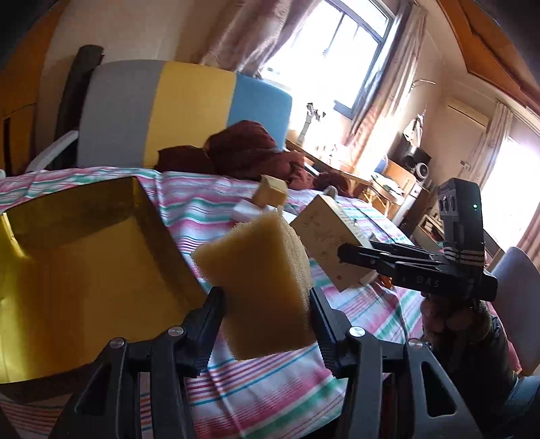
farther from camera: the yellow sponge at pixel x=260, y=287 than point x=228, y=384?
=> No.
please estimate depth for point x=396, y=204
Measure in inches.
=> 77.7 in.
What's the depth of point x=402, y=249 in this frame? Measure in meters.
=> 0.209 m.
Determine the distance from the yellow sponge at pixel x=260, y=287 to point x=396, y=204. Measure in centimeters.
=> 240.6 cm.
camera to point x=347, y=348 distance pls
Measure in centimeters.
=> 6.7 cm.
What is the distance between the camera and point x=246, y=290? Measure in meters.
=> 0.107 m.
